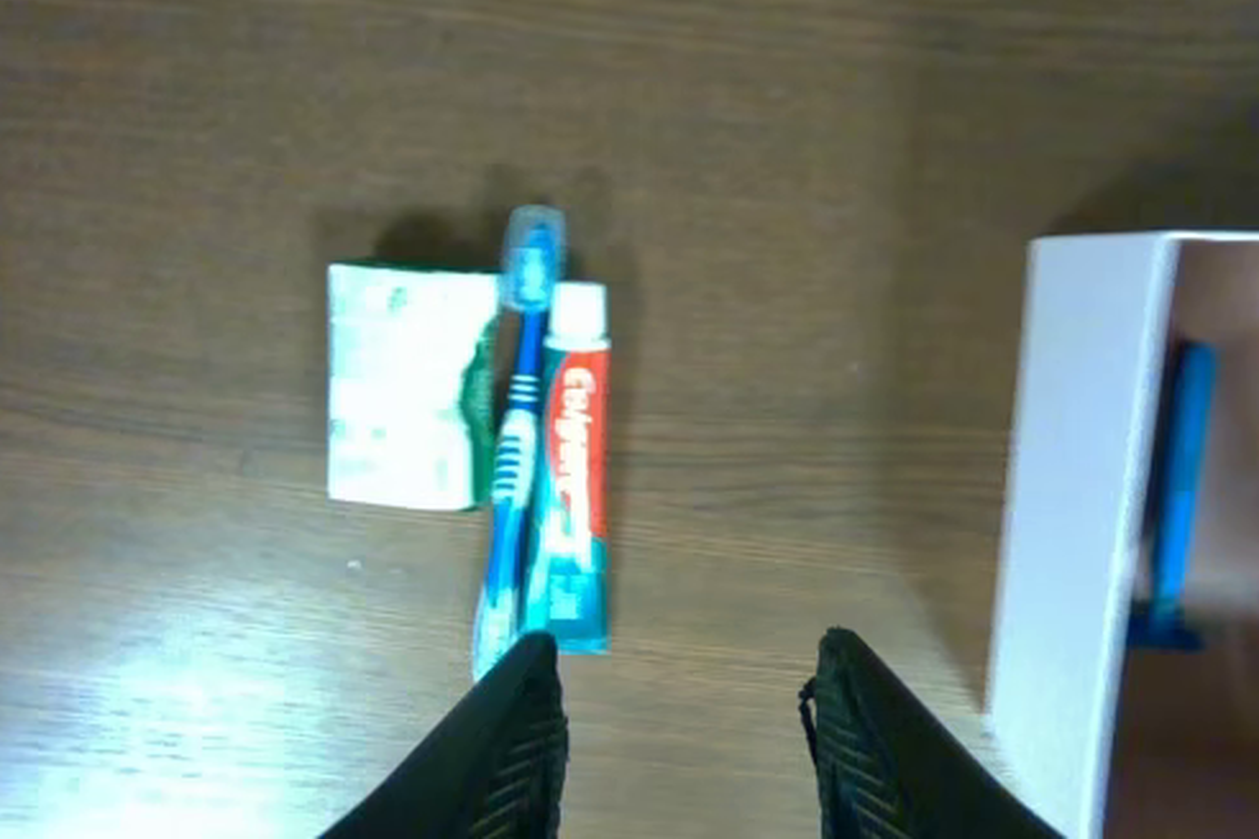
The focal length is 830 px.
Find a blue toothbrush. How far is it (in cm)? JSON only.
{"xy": [530, 264], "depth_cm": 28.7}
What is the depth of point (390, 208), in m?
0.309
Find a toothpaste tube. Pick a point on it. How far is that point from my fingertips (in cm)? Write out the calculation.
Where the fingertips would meet: pixel (689, 676), depth ≈ 9.5 cm
Toothpaste tube: pixel (566, 594), depth ≈ 31.1 cm
Forward = object depth - fingertip depth = 31.1 - 9.5 = 21.6 cm
Right of the fingertips ≈ -4.8 cm
Down from the fingertips ≈ 4.6 cm
Straight-line distance = √(forward² + right² + down²) = √(21.6² + (-4.8)² + 4.6²) = 22.6 cm
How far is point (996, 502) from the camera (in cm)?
31.3
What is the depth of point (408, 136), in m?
0.305
